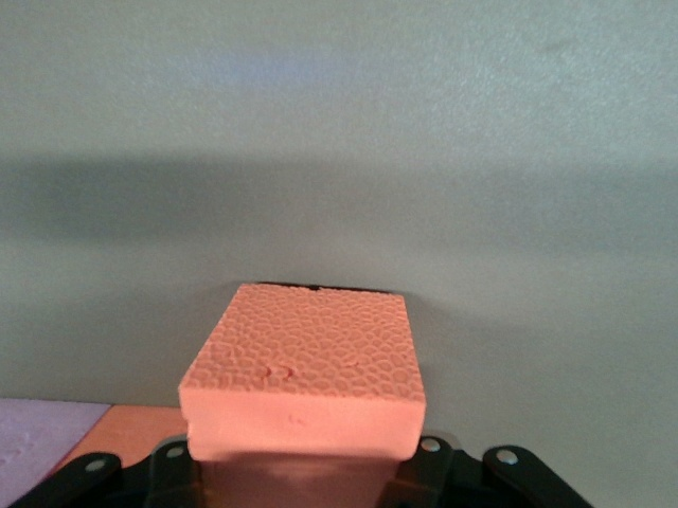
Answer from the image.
Operator: Could you estimate how far point (3, 179) is from the camera?
Robot: 15.4 centimeters
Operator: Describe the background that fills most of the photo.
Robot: A plain grey surface
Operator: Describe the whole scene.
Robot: A textured orange-pink block is at the lower middle of the view, with black gripper fingers on either side of it. Behind it is a plain grey surface with a darker, shadowy band across it. Flat purple and orange areas are visible in the lower left corner.
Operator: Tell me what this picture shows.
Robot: An orange-pink block with a pebbled texture sits between two black gripper fingers in front of a plain grey surface.
Operator: Between the placed orange cube at (128, 428) and point (657, 397), how far is it?
Robot: 21.6 centimeters
Operator: Tell me if the orange block at (304, 387) is farther away than the placed orange cube at (128, 428). Return a boolean.
Robot: False
Operator: How far apart are the orange block at (304, 387) and point (117, 107) in real space, point to point?
Robot: 12.0 centimeters
